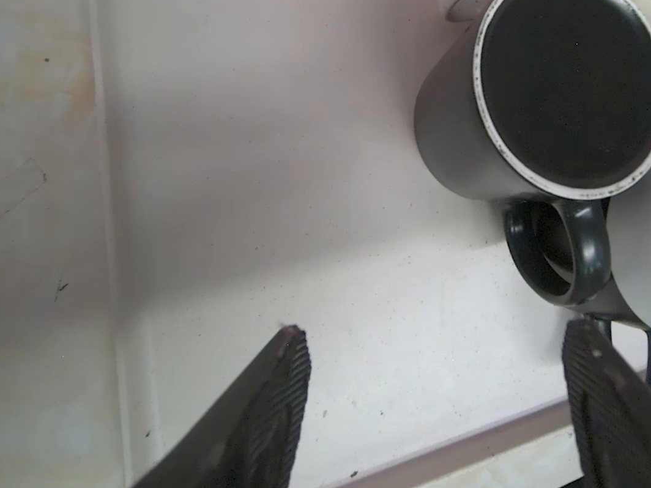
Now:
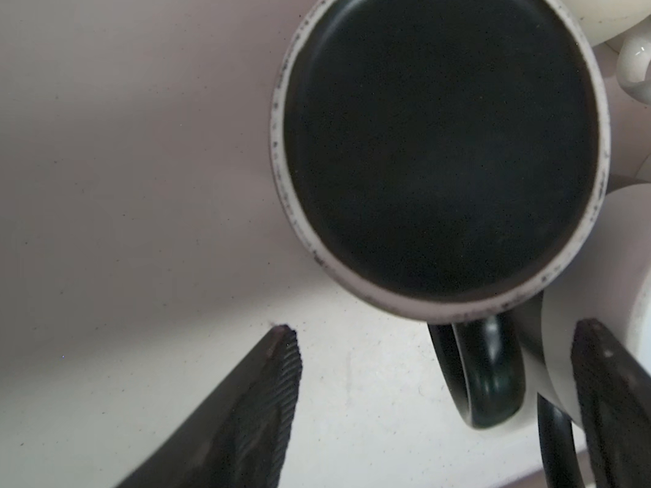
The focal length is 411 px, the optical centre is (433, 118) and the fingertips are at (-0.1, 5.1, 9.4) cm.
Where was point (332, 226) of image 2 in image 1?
[508, 134]
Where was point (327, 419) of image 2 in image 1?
[425, 335]
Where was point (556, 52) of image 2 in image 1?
[636, 39]
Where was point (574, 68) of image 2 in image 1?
[647, 49]
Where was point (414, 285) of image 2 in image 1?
[556, 174]
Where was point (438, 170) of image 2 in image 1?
[567, 106]
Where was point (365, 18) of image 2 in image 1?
[521, 9]
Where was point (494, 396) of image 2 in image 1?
[591, 268]
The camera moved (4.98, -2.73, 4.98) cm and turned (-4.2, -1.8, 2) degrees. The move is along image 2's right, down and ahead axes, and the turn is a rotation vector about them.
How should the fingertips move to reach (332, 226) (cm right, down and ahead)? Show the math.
Same point in image 1: (508, 134)
Lens distortion: small
Without the rotation = (508, 134) rotated by (4.2, 1.8, -2) degrees = (521, 101)
Disparity in x = 521 - 332 = 189 px
Pixels from centre = 521 - 433 = 88 px
Depth = (focal length * move right - pixels from centre * move ahead) / disparity = (411 * 4.98 - 88 * 4.98) / 189 = (2046.78 - 438.24) / 189 = 1608.54 / 189 = 8.5 cm
Right of the camera = (x - centre x) * depth / focal length = (332 - 433) * 8.5 / 411 = -2.1 cm
Down from the camera = (y - centre y) * depth / focal length = (226 - 118) * 8.5 / 411 = 2.2 cm
From the fingertips = (right, down, depth) - fingertips = (-2.1, 2.2, 8.5) - (-0.1, 5.1, 9.4) = (-2.0, -2.9, -0.9) cm
Between the fingers? no
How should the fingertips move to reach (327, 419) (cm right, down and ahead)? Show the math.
Same point in image 1: (425, 335)
Lens distortion: small
Without the rotation = (425, 335) rotated by (4.2, 1.8, -2) degrees = (445, 298)
Disparity in y = 298 - 419 = -121 px
Pixels from centre = 298 - 118 = 180 px
Depth = (focal length * move down - pixels from centre * move ahead) / disparity = (411 * (-2.73) - 180 * 4.98) / (-121) = (-1122.03 - 896.4) / (-121) = -2018.43 / (-121) = 16.7 cm
Right of the camera ≈ -4.3 cm
Down from the camera ≈ 11.5 cm
From the fingertips = (right, down, depth) - fingertips = (-4.3, 11.5, 16.7) - (-0.1, 5.1, 9.4) = (-4.2, 6.4, 7.3) cm
Between the fingers? no
